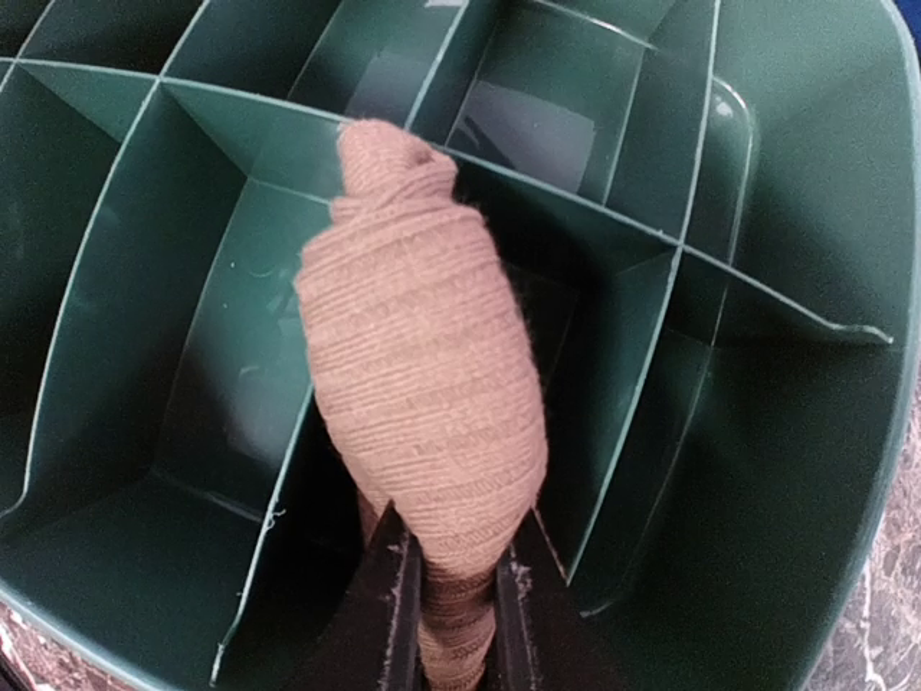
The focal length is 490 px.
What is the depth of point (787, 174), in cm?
14.2
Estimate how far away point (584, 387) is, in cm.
12.3
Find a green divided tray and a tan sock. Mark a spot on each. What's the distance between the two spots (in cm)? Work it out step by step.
Green divided tray: at (688, 172), depth ≈ 9.7 cm
Tan sock: at (423, 370), depth ≈ 6.1 cm
Offset in the image plane ≈ 7.1 cm
Depth offset = 9.7 - 6.1 = 3.6 cm
Distance = √(offset in the image plane² + depth offset²) = √(7.1² + 3.6²) = 8.0 cm
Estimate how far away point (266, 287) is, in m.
0.152
